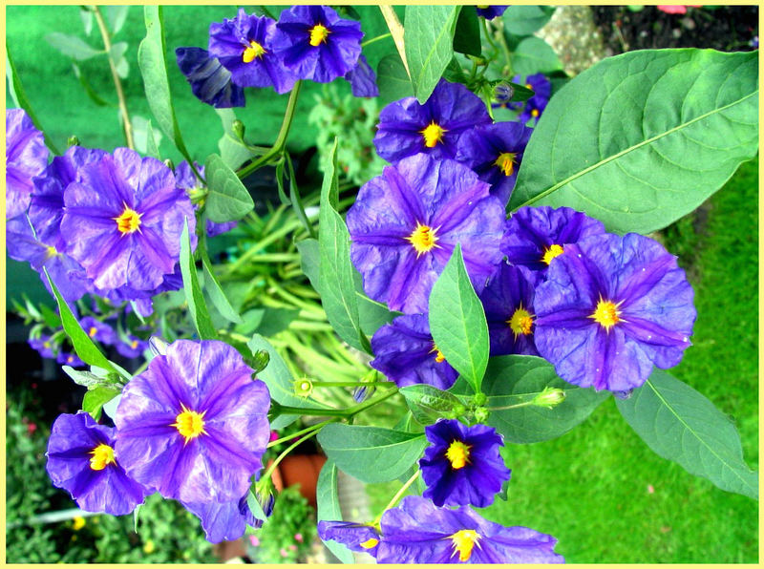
What would the purple flower @ (456, 537) measure tip to tip, in cm? Number only.
4

Tell me the distance from the camera to the flower cluster @ (172, 439). (in cm) Number only.
22

Width across the flower cluster @ (172, 439), please. (in cm) Number only.
5

Hey, how wide's the large oval leaf @ (644, 137), in cm? Number only.
4

What's the camera depth reading for the large oval leaf @ (644, 137), in cm? Number only.
22

Measure longest side of the green leaf @ (337, 264). (in cm) Number only.
5

